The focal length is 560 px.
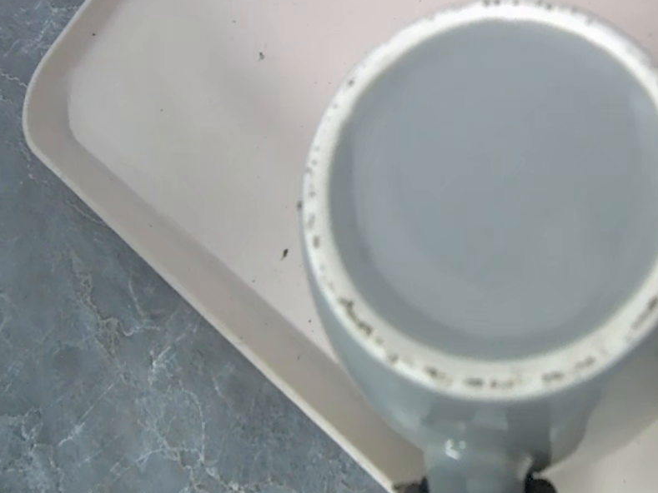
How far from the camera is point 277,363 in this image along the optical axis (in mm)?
199

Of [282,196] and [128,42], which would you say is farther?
[128,42]

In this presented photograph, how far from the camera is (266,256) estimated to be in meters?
0.220

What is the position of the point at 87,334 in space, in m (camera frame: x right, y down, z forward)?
(-0.089, 0.030, 0.257)

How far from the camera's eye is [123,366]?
24.3cm

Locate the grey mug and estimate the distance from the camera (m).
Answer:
[508,206], 0.070 m

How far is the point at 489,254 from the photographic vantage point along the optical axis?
6.9 cm

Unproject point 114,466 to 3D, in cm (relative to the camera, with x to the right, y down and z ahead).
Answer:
(-7.0, 7.2, 23.4)

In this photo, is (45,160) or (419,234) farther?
(45,160)

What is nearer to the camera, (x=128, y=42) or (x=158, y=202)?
(x=158, y=202)

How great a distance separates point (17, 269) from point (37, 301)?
2.1 centimetres

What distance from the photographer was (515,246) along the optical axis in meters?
0.068

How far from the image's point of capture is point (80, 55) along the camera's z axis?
295 mm

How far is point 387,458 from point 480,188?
0.388 ft

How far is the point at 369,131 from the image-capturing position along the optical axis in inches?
3.05

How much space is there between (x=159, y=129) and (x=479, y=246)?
21.7 cm

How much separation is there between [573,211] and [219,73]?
0.213 metres

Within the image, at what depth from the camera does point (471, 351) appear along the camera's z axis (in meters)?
0.067
